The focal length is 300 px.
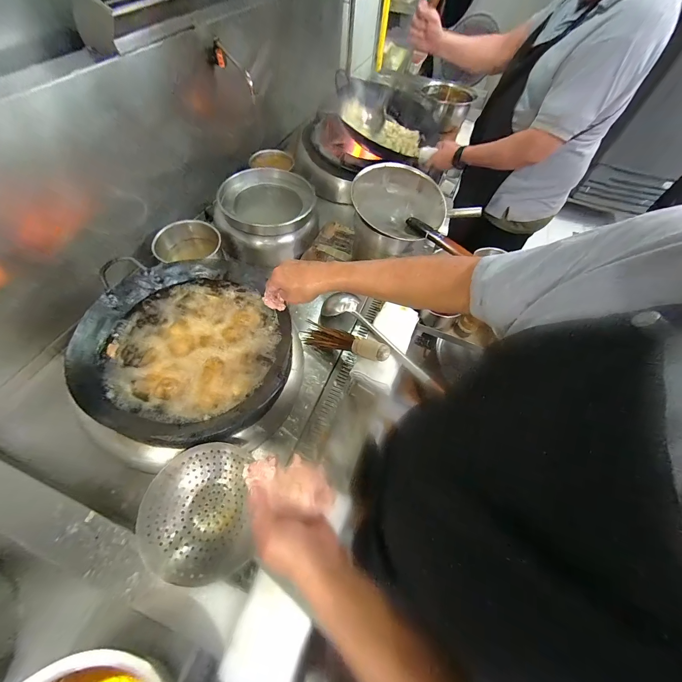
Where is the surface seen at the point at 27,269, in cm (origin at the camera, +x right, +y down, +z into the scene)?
(-77.6, -17.7, 73.2)

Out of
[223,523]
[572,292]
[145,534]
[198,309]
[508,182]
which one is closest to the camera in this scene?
[572,292]

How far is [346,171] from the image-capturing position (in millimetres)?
1246

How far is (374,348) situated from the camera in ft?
2.574

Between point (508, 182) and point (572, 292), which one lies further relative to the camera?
point (508, 182)

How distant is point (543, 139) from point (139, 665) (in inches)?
58.97

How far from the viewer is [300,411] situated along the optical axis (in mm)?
809

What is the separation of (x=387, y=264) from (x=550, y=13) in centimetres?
104.2

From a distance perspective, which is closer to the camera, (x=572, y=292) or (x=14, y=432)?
(x=572, y=292)

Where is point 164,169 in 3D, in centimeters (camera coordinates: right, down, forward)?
(-67.9, -66.0, 114.0)

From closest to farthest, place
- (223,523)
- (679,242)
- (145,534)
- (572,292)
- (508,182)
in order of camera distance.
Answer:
1. (679,242)
2. (572,292)
3. (145,534)
4. (223,523)
5. (508,182)

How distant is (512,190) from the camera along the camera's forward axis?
1091mm

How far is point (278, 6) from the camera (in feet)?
3.574

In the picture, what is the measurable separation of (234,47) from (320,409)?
4.520 feet

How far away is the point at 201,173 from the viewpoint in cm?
126.0

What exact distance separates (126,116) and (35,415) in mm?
965

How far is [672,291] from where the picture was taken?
0.207 metres

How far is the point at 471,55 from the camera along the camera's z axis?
105.6cm

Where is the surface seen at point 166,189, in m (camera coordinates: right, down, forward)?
(-0.687, -0.599, 1.166)

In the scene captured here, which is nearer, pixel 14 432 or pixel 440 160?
pixel 14 432

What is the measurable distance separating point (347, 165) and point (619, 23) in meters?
0.822

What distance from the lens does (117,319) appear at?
687mm

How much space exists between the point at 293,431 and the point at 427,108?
1599mm
